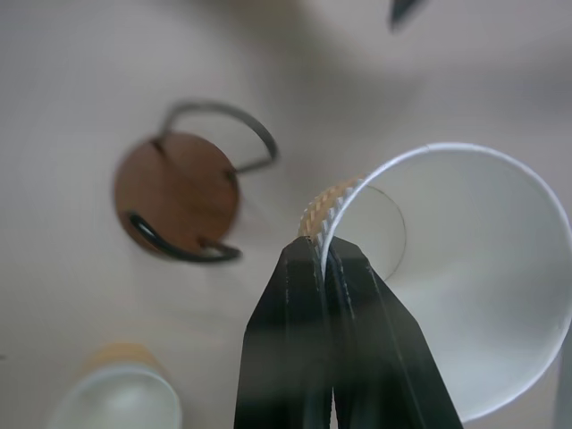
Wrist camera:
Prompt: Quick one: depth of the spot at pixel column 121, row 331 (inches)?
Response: 11.5 inches

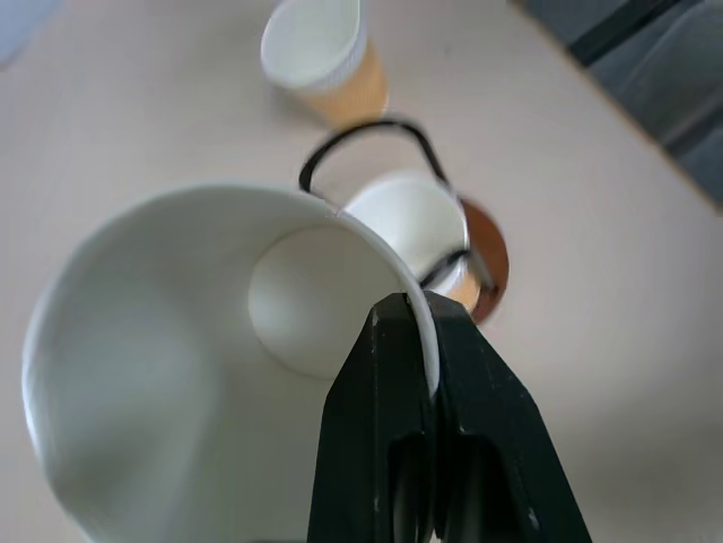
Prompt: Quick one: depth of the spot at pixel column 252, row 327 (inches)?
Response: 5.5 inches

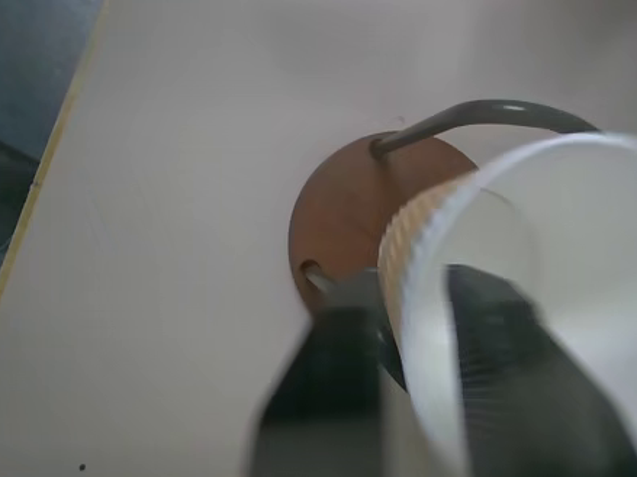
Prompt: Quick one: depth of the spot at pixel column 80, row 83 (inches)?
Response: 10.4 inches

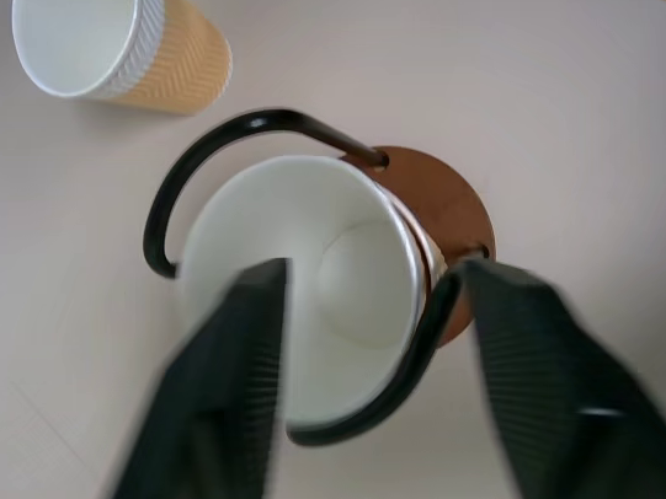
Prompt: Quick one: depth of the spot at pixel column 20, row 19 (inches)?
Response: 8.1 inches

